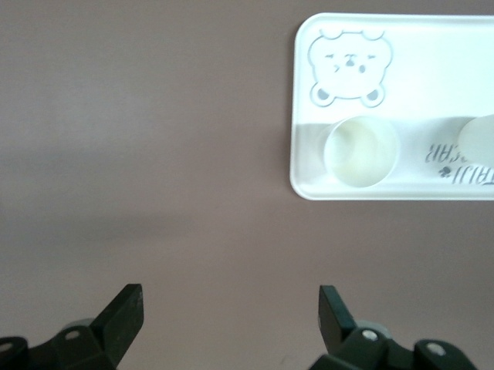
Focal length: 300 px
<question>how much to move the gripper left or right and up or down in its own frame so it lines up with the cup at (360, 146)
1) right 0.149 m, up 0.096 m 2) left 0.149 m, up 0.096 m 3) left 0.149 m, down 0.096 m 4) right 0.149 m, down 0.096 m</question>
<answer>1</answer>
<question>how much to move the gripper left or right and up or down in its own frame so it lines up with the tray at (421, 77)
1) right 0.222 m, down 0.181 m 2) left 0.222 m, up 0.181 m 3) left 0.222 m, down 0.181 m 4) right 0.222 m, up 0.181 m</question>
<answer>4</answer>
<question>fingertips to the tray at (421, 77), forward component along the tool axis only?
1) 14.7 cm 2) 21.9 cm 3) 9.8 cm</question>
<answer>2</answer>
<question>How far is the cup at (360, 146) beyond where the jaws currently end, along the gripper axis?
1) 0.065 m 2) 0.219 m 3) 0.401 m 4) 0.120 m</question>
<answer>2</answer>
